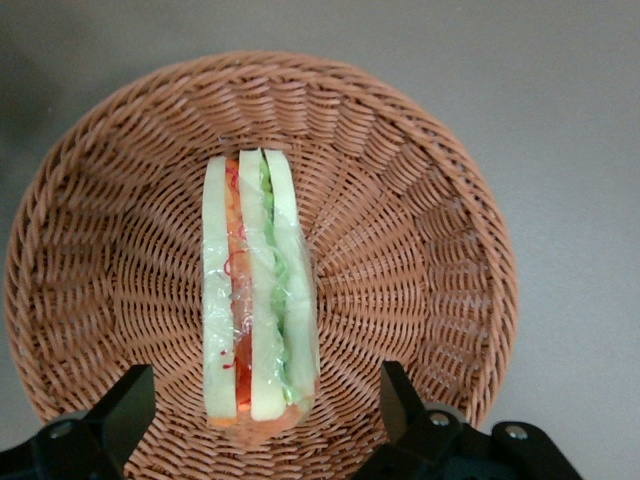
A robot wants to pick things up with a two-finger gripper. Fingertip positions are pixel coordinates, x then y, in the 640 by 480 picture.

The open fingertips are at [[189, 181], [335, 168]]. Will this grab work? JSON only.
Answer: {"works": false, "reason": "off_balance"}

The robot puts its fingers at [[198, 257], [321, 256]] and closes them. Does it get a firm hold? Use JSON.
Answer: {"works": true}

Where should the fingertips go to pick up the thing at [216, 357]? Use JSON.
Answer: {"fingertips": [[195, 298], [334, 289]]}

